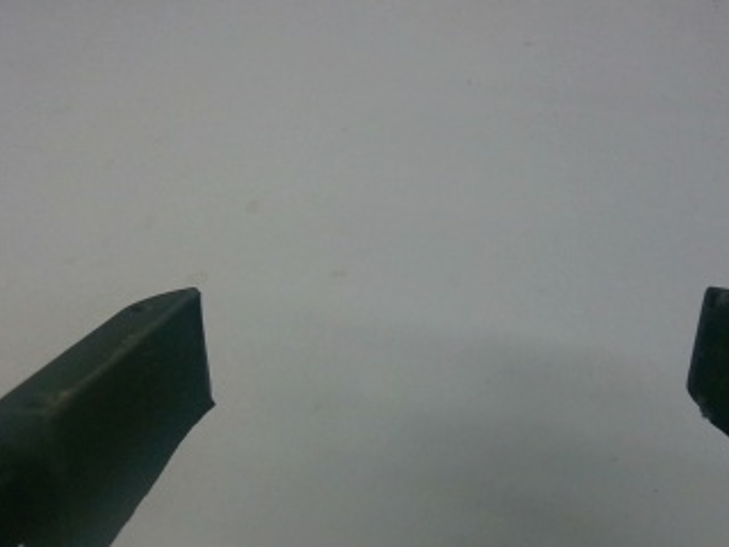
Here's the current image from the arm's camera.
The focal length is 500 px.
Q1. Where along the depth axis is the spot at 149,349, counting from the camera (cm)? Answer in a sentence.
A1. The distance between the camera and the spot at 149,349 comes out to 7.5 centimeters.

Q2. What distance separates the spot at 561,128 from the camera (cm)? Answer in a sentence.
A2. The camera is separated from the spot at 561,128 by 24.8 centimeters.

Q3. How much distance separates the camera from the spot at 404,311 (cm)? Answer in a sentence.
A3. The estimated depth of the spot at 404,311 from the camera is 19.3 centimeters.

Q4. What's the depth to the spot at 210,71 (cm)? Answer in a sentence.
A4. From the viewpoint of this photo, the spot at 210,71 is 32.3 centimeters away.

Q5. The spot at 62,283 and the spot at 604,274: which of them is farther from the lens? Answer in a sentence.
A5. Of the spot at 62,283 and the spot at 604,274, the more distant from the viewpoint is the spot at 62,283.

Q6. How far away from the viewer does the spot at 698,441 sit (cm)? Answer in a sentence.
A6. The distance from the camera to the spot at 698,441 is 15.0 centimeters.

